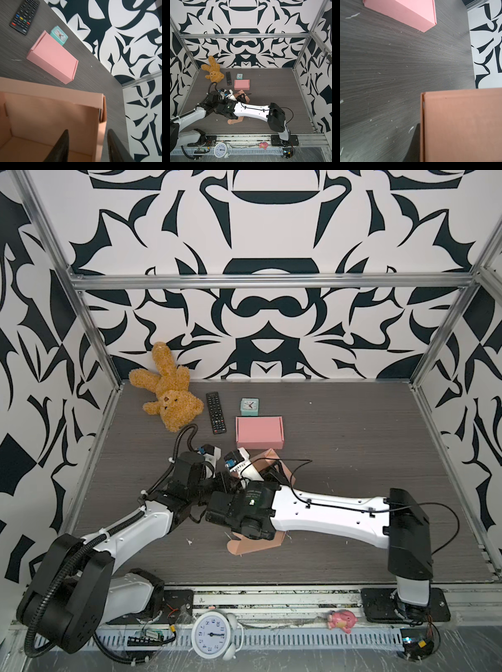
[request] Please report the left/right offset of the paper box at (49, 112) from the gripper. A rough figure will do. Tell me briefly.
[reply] Approximately 56 millimeters left.
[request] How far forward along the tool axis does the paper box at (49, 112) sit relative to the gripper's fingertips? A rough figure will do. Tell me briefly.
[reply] About 38 millimeters, forward only.
